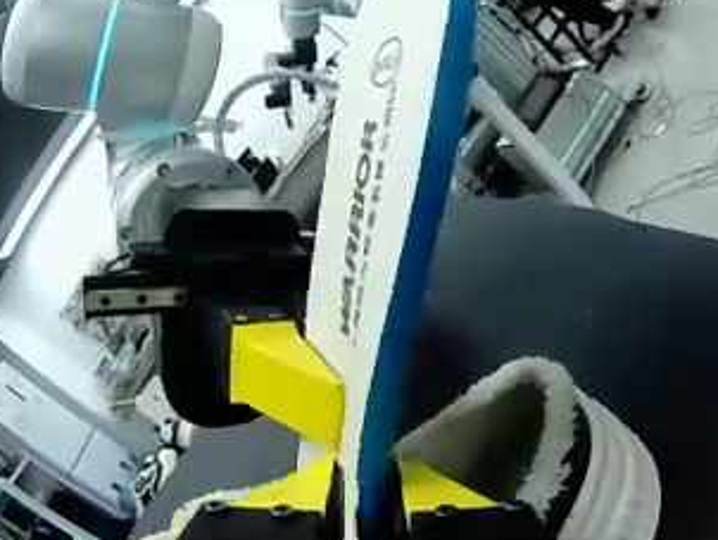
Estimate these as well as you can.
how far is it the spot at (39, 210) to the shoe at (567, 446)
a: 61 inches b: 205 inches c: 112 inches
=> b
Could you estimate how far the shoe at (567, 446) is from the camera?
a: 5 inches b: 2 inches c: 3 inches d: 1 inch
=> a
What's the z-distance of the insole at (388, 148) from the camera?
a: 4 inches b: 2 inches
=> a
